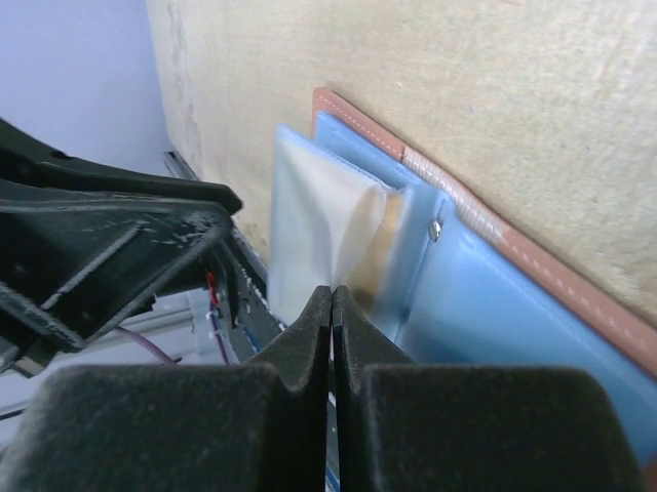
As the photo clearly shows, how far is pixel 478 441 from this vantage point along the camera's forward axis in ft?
0.10

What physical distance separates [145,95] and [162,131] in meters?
0.06

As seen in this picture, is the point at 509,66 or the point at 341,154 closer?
the point at 509,66

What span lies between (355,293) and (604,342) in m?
0.08

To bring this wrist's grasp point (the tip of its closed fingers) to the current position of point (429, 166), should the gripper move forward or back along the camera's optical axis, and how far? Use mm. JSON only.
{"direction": "back", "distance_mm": 33}

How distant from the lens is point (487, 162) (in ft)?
0.33

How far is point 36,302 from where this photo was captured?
153 mm

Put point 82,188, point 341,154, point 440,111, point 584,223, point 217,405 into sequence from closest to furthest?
1. point 217,405
2. point 584,223
3. point 440,111
4. point 341,154
5. point 82,188

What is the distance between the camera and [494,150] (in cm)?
9.8

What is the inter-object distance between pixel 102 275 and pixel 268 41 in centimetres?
13.8

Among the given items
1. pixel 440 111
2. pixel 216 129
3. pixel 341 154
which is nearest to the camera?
pixel 440 111

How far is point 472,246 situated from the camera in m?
0.10

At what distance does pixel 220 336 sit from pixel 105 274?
35.6 cm

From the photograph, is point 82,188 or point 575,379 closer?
point 575,379

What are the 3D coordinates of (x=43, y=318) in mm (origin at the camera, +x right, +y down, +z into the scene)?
(-113, 26, 155)

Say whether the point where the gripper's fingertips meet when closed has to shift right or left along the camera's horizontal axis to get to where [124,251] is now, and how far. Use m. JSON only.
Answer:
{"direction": "left", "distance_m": 0.084}

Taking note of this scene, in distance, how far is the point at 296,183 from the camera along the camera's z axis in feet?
0.48

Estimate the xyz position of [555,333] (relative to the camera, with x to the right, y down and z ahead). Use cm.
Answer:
(4.9, 1.8, 8.9)

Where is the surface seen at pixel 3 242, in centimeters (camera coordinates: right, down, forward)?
(-12.6, -0.3, 15.1)

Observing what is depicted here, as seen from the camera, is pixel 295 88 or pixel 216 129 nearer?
pixel 295 88

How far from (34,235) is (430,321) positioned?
5.90 inches

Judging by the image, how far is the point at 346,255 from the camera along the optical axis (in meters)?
0.14

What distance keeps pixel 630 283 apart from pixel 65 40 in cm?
68.5

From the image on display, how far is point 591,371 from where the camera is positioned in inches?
3.26

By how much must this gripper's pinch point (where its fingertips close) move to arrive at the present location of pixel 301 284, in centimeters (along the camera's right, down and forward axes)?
(-1.2, -0.3, 1.2)

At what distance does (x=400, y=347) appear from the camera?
14.2 cm

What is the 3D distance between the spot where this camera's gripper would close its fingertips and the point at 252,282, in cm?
19.1
